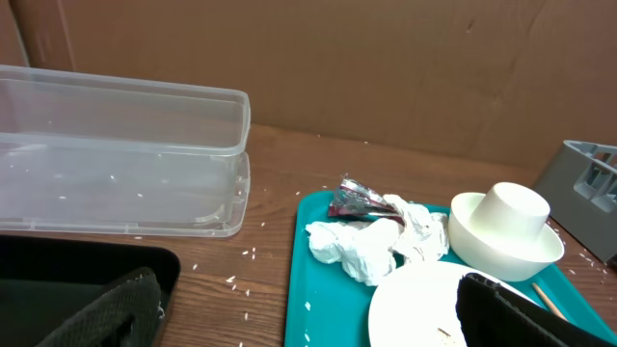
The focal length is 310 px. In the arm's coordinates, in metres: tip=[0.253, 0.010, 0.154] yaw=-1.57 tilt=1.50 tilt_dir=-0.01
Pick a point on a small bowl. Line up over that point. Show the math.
Small bowl: at (511, 261)
Spot straight below the gripper: below the picture
Gap right in the picture ≈ 0.227 m
Gap up in the picture ≈ 0.161 m
Picture right, in the arm's axes = (cos(yaw), sin(yaw)) = (cos(-1.57), sin(-1.57)) = (0.001, -1.000)
Picture up, in the arm's axes = (-sin(yaw), cos(yaw)) = (1.000, 0.001)
Move = gap right × picture right + gap up × picture up = 0.227 × (0.001, -1.000) + 0.161 × (1.000, 0.001) = (0.161, -0.227) m
New position = tip + move = (0.253, 0.010) + (0.161, -0.227) = (0.414, -0.217) m
Distance to move = √(0.161² + (-0.227)²) = 0.278 m
Lined up before moving (within 0.02 m)? 0.278 ≥ 0.02, so no
